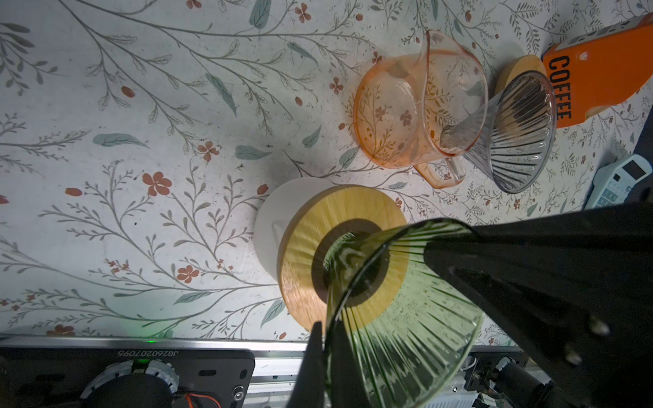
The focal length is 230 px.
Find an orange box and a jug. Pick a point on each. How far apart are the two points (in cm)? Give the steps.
Orange box: at (597, 80), depth: about 31.0 cm
Jug: at (420, 101), depth: about 16.7 cm
Gap in the image plane: about 31.0 cm
Depth gap = 31.0 - 16.7 = 14.3 cm
Total distance = sqrt(gap in the image plane^2 + depth gap^2) = sqrt(31.0^2 + 14.3^2) = 34.1 cm
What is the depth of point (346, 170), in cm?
25.0
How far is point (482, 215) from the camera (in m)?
0.361
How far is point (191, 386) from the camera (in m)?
0.219
